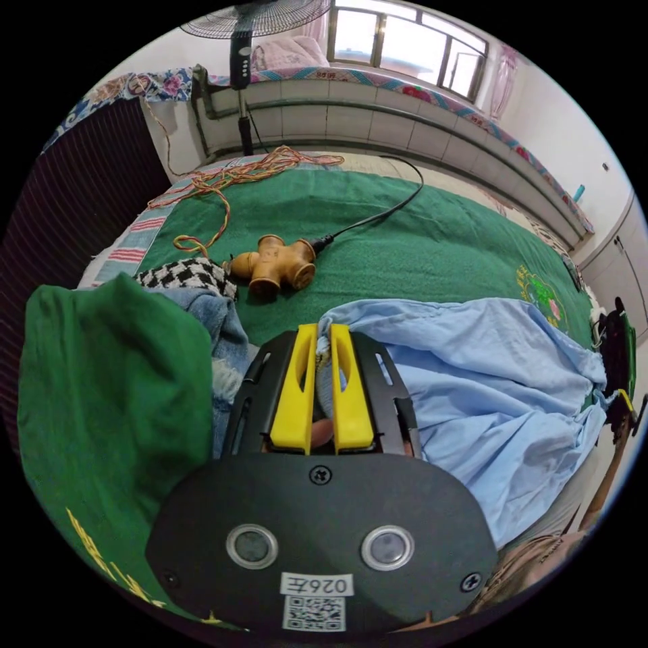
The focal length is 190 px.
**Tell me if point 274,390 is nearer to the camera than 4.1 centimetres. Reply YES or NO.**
NO

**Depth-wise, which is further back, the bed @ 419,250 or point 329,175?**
point 329,175

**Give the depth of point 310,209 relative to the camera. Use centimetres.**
31.5 centimetres

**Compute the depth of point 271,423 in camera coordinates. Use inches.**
2.6 inches

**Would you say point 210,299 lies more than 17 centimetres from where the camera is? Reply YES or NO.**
NO

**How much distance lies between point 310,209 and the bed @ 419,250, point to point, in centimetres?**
21.4 centimetres

